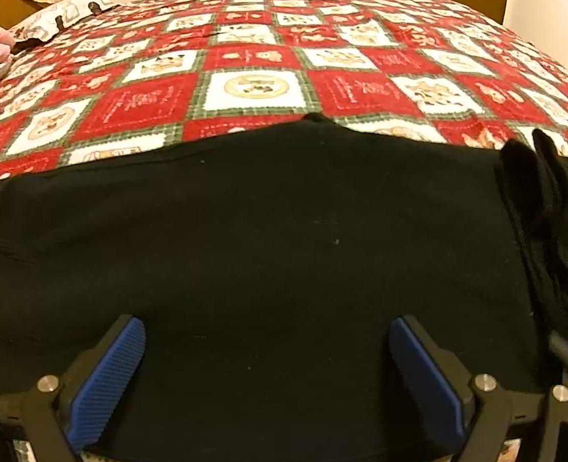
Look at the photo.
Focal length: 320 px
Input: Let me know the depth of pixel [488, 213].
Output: Roughly 0.138 meters
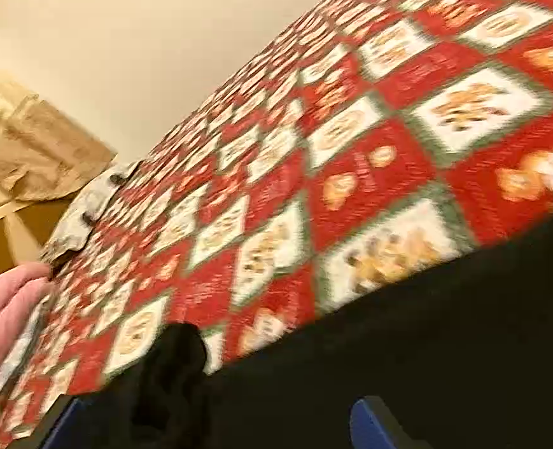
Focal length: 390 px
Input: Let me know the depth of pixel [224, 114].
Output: Roughly 0.887 meters
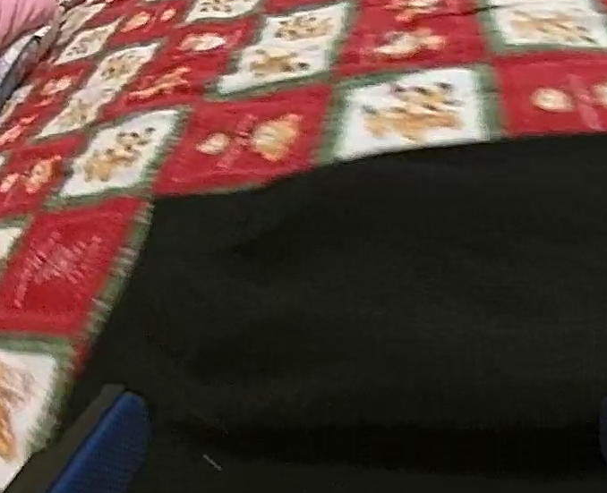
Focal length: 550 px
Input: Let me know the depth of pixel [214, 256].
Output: Roughly 0.237 meters
